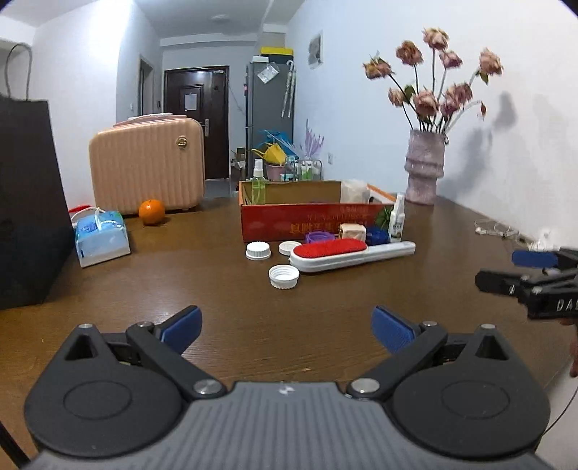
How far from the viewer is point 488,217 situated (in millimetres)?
714

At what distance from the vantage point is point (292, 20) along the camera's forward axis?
2.61 metres

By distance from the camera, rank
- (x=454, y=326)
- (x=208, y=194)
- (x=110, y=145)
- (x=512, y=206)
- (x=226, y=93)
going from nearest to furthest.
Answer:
(x=454, y=326)
(x=110, y=145)
(x=512, y=206)
(x=208, y=194)
(x=226, y=93)

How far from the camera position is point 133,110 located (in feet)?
8.71

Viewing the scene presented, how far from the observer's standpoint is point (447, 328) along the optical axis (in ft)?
0.90

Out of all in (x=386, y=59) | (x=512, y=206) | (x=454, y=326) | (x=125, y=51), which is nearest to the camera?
(x=454, y=326)

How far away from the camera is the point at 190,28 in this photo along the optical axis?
10.047 feet

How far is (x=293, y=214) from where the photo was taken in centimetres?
48.1

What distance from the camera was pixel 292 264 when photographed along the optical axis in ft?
1.29

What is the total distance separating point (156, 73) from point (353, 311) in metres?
4.82

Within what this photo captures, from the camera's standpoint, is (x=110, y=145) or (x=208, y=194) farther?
(x=208, y=194)

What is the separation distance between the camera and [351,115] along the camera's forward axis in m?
1.67

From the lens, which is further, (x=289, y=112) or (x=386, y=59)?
(x=289, y=112)

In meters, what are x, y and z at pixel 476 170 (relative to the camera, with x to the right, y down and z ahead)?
(0.664, -0.249, 0.757)

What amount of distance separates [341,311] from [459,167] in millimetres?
864

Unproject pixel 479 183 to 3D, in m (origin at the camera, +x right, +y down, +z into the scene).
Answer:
(0.671, -0.203, 0.751)

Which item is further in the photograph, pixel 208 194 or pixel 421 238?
pixel 208 194

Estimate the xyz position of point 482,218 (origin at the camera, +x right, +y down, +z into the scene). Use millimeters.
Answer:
(624, -76, 700)

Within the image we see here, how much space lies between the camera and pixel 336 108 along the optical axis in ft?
6.13

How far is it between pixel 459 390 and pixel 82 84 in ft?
10.78

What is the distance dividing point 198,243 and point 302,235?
0.20 m

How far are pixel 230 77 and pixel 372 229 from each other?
15.617ft

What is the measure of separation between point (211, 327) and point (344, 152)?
179.4cm
